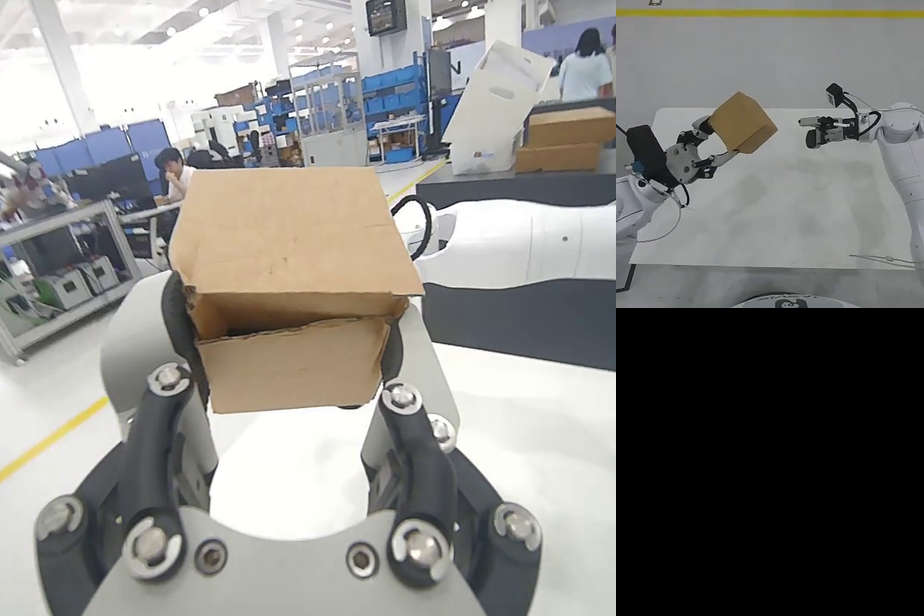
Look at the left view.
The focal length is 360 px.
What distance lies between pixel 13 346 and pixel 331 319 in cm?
320.4

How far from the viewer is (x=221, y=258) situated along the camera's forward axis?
0.113 m

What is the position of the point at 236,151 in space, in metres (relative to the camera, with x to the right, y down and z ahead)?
(-0.953, -2.112, 4.740)

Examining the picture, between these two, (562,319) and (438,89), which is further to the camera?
(438,89)

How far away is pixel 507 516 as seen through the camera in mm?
75

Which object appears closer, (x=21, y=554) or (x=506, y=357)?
(x=506, y=357)

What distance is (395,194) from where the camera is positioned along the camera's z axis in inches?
196.11

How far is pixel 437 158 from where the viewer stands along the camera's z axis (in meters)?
6.719

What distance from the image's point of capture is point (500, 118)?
1.087 metres

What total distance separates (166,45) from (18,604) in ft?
28.082

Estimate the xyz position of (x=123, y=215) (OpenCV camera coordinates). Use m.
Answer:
(-1.689, -0.850, 3.149)

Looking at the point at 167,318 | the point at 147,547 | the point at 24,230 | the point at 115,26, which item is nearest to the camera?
the point at 147,547

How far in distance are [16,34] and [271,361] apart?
8631mm

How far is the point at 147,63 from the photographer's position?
6.550m

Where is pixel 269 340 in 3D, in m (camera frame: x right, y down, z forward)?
(-0.012, 0.010, 0.116)

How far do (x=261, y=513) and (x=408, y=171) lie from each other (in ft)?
21.794

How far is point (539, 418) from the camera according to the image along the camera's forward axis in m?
0.579

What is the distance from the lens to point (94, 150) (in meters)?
6.002

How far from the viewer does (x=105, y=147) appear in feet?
19.910

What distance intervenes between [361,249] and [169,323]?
67 millimetres

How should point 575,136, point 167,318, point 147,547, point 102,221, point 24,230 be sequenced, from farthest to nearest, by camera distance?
point 102,221 > point 24,230 > point 575,136 > point 167,318 > point 147,547

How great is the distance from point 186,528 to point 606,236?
0.478m

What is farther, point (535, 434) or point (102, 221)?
point (102, 221)
